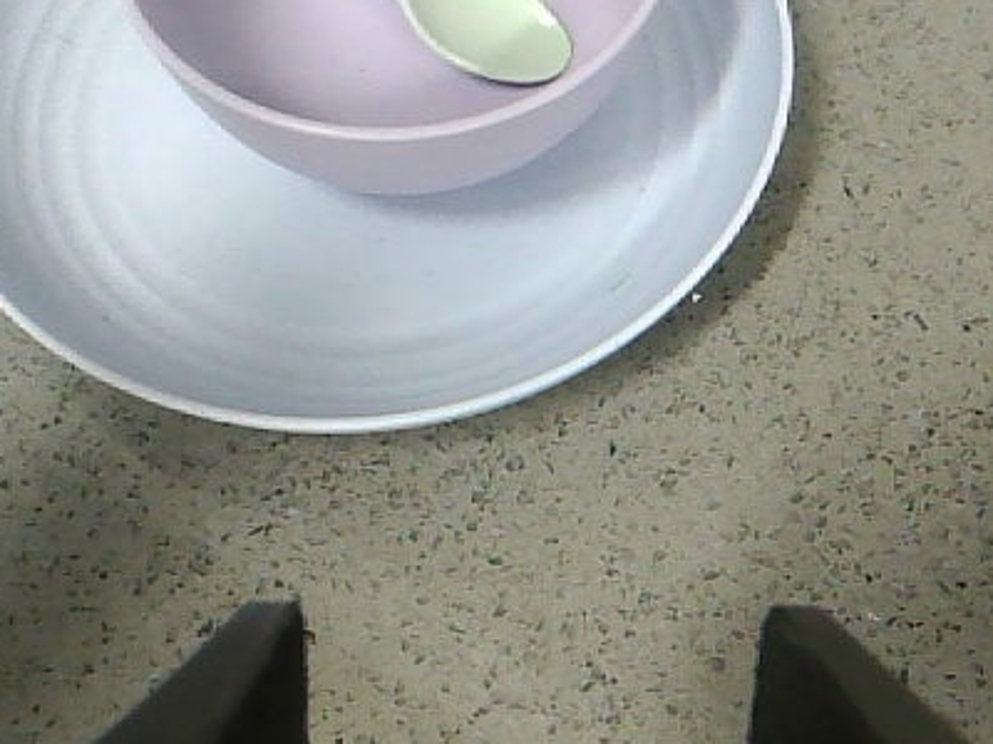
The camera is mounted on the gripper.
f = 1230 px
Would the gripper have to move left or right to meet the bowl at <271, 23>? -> Left.
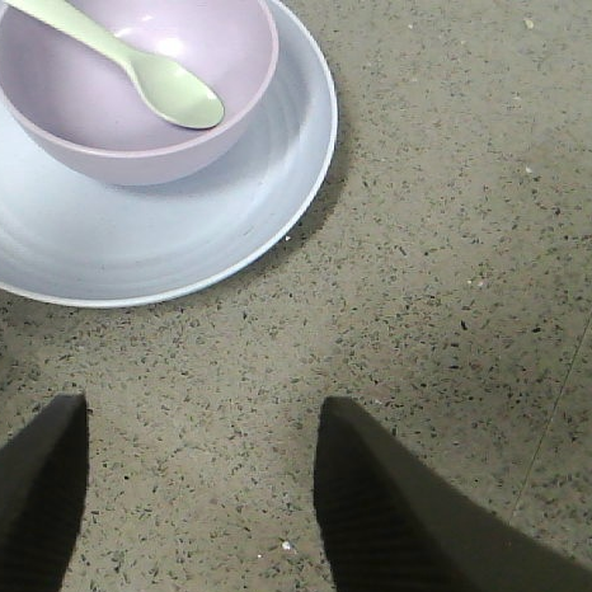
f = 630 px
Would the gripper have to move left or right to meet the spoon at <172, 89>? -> Left.
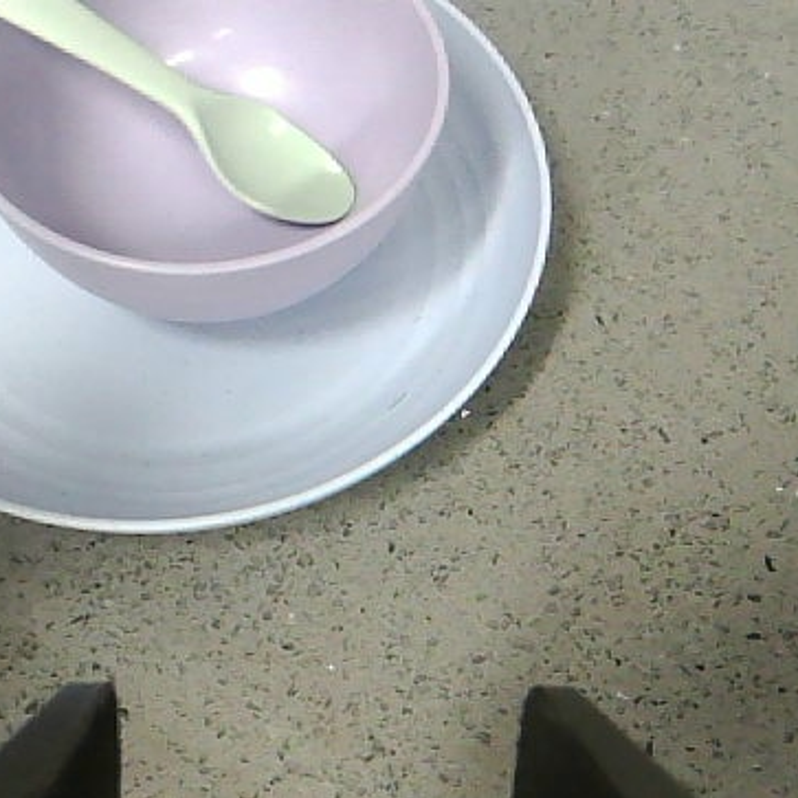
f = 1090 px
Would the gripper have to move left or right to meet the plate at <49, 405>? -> Left.
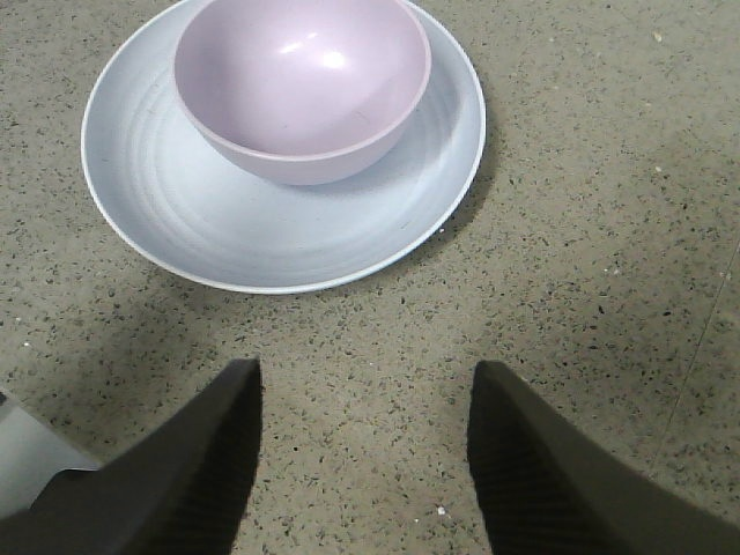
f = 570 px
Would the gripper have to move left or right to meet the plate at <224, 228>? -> Left.
